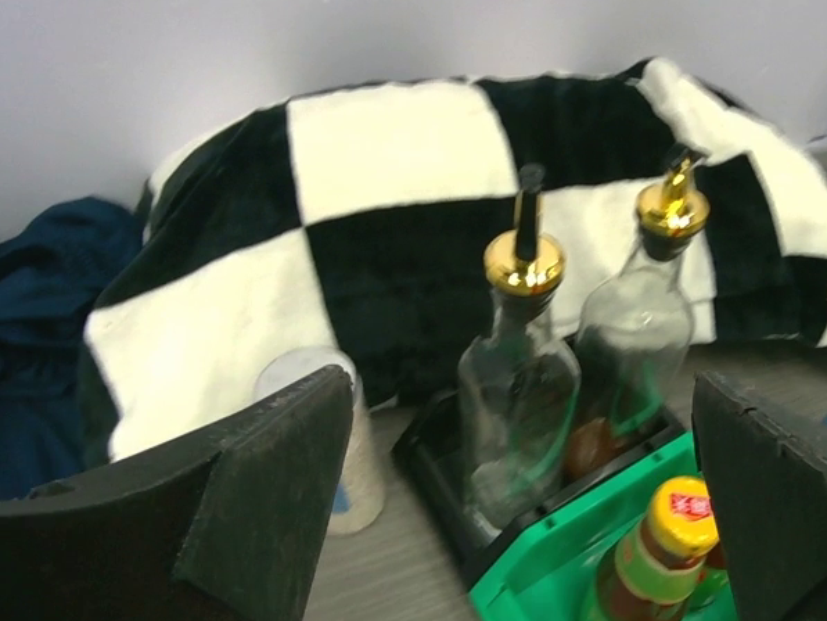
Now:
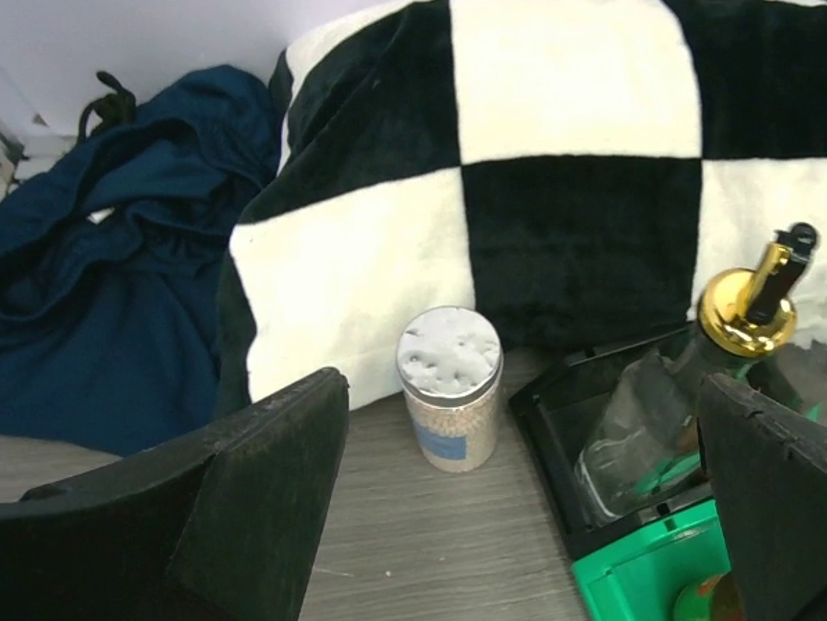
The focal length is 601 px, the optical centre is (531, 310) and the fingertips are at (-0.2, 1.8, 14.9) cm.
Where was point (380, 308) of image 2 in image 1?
[243, 371]
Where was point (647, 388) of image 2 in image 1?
[495, 387]
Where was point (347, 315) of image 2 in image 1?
[210, 382]
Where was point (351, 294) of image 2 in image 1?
[212, 361]
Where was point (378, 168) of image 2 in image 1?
[228, 240]
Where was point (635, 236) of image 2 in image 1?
[473, 268]
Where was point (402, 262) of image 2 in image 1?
[259, 324]
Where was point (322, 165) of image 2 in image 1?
[174, 246]
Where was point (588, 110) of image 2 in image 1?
[412, 167]
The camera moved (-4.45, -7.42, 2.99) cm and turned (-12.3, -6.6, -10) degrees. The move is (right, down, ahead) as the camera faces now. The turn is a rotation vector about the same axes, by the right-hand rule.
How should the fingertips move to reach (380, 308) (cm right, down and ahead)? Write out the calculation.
Match in image 1: (243, 371)
Lens distortion: small
Without the rotation = (243, 371) rotated by (12.3, 6.6, 10) degrees = (327, 199)
Parallax in y = 199 - 308 = -109 px
Pixels from centre = 199 - 310 = -111 px
Depth = (focal length × move down - pixels from centre × move ahead) / parallax = (601 × (-7.42) - (-111) × 2.99) / (-109) = (-4459.42 - (-331.89)) / (-109) = -4127.53 / (-109) = 37.9 cm
Right of the camera = (x - centre x) × depth / focal length = (380 - 531) × 37.9 / 601 = -9.5 cm
Down from the camera = (y - centre y) × depth / focal length = (308 - 310) × 37.9 / 601 = -0.1 cm
From the fingertips = (right, down, depth) - fingertips = (-9.5, -0.1, 37.9) - (-0.2, 1.8, 14.9) = (-9.3, -1.9, 23.0) cm
Would closing now pinch that exact spot? no
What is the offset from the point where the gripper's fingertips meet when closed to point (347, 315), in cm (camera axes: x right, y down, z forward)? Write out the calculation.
Match in image 1: (210, 382)
Lens distortion: small
Without the rotation = (210, 382) rotated by (12.3, 6.6, 10) degrees = (296, 204)
Parallax in y = 204 - 315 = -111 px
Pixels from centre = 204 - 310 = -106 px
Depth = (focal length × move down - pixels from centre × move ahead) / parallax = (601 × (-7.42) - (-106) × 2.99) / (-111) = (-4459.42 - (-316.94)) / (-111) = -4142.48 / (-111) = 37.3 cm
Right of the camera = (x - centre x) × depth / focal length = (347 - 531) × 37.3 / 601 = -11.4 cm
Down from the camera = (y - centre y) × depth / focal length = (315 - 310) × 37.3 / 601 = 0.3 cm
From the fingertips = (right, down, depth) - fingertips = (-11.4, 0.3, 37.3) - (-0.2, 1.8, 14.9) = (-11.2, -1.5, 22.4) cm
Would closing now pinch that exact spot? no
